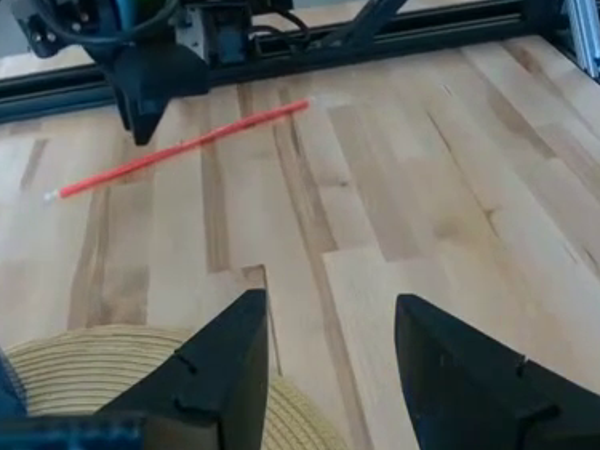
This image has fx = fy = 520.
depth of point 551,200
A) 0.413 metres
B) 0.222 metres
A
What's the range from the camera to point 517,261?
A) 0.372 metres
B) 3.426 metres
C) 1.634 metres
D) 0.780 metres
A
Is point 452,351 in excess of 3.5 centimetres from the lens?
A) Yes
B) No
A
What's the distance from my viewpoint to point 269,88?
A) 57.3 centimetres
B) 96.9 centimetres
A
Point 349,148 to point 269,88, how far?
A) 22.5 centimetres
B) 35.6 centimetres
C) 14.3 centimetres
C
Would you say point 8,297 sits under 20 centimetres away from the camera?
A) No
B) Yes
A
